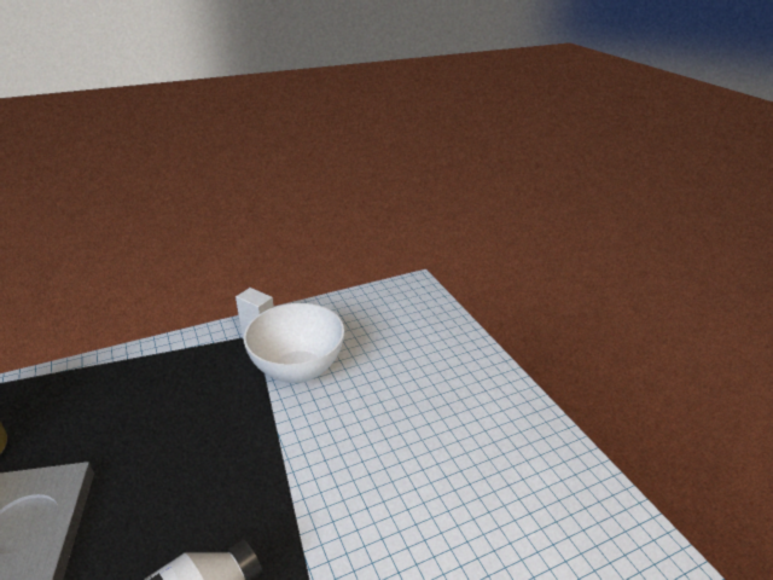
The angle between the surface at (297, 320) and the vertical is 23 deg.
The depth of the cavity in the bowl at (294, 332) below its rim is 4.9 cm.
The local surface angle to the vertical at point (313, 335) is 36 deg.
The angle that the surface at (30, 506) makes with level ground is 0 deg.
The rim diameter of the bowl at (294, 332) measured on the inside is 10.3 cm.
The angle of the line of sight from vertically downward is 56 deg.
